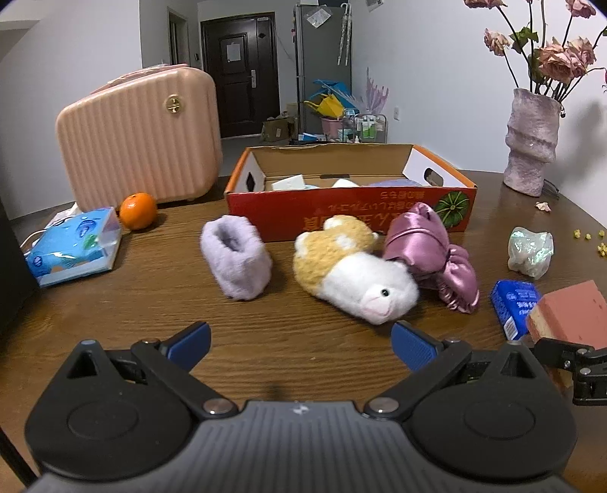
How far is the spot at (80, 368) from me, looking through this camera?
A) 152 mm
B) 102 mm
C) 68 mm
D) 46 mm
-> C
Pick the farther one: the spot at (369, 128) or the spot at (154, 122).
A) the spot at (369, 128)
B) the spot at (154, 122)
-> A
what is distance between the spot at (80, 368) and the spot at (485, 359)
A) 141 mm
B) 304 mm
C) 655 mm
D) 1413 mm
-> A
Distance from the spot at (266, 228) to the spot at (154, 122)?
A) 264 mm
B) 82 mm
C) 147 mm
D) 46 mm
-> A
